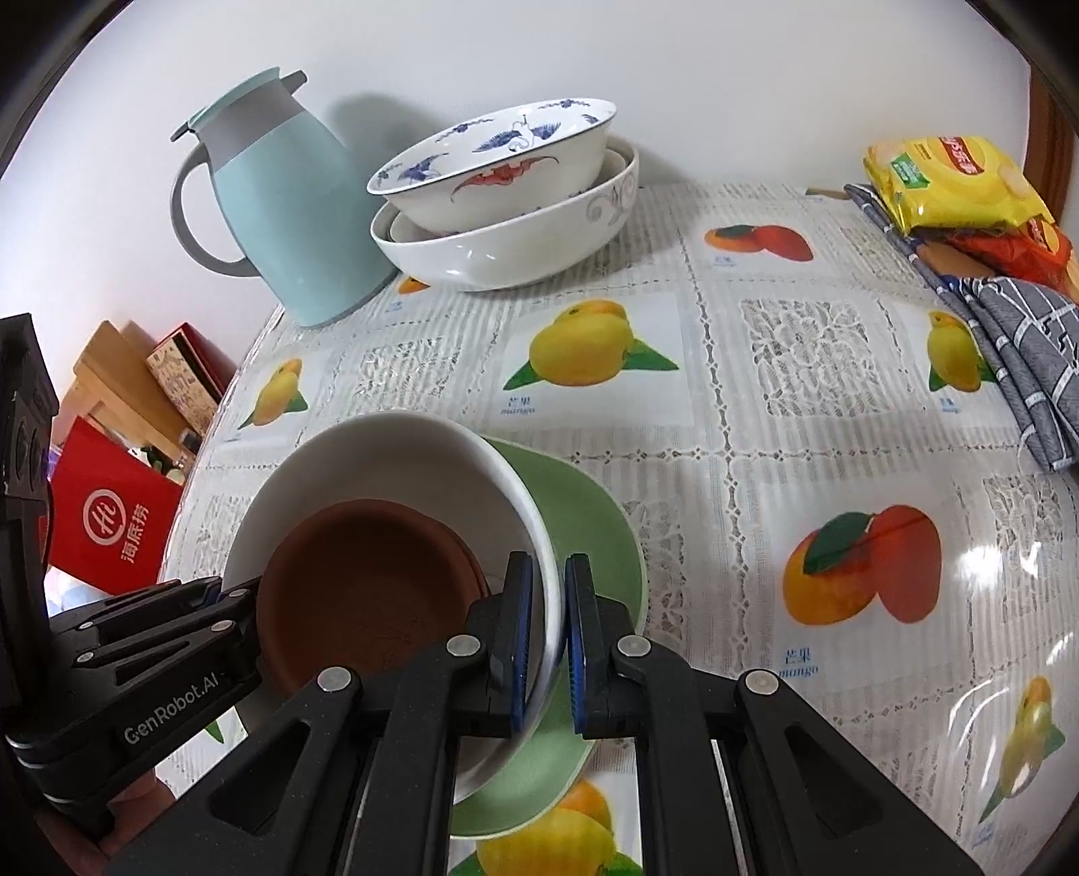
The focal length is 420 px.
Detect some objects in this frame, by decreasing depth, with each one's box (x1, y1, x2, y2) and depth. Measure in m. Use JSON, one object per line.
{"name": "light blue thermos jug", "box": [171, 68, 392, 326], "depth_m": 0.226}
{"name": "brown bowl", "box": [256, 499, 487, 696], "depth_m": 0.121}

